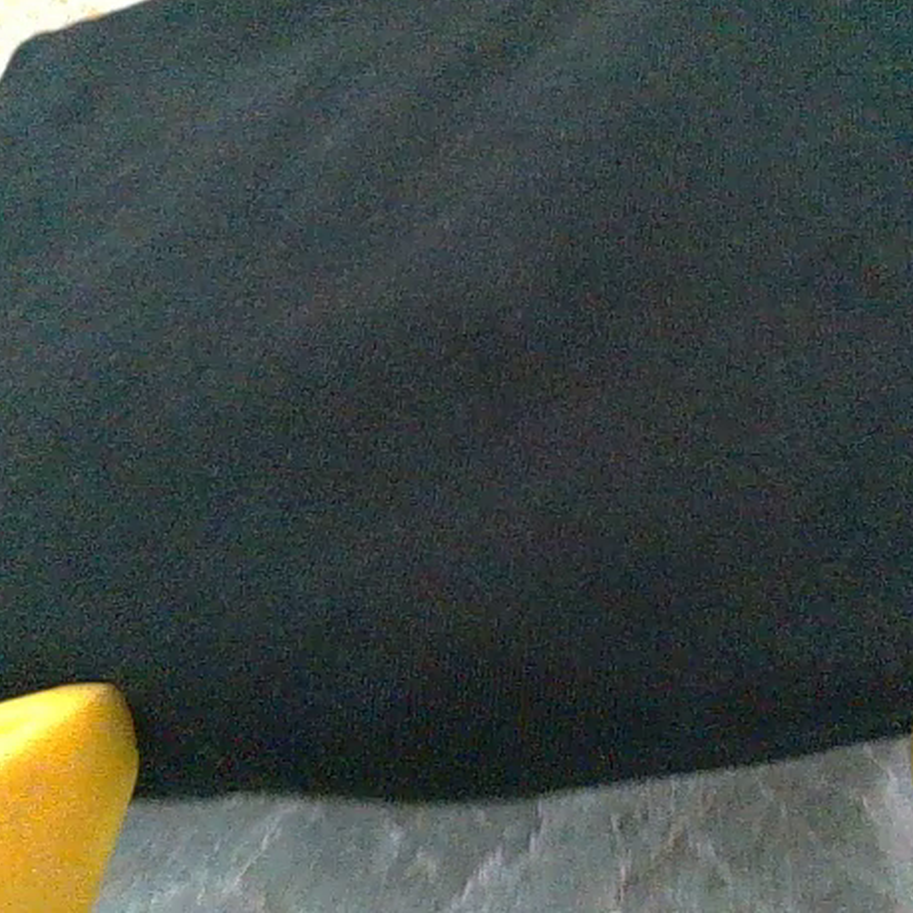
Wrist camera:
Q: gripper pushed 2 cm where it points... still short of the black cloth at (458,376)? (Y/N)
A: Y
Q: left/right distance from the fingertips to the black cloth at (458,376)
Round it. Reply in plain English.
A: Maybe 1 cm left.
Q: Report the black cloth at (458,376)'s offset above or below the gripper's aim line in the gripper's frame. Round it. Reply in plain English.
A: 3 cm up relative to the gripper axis.
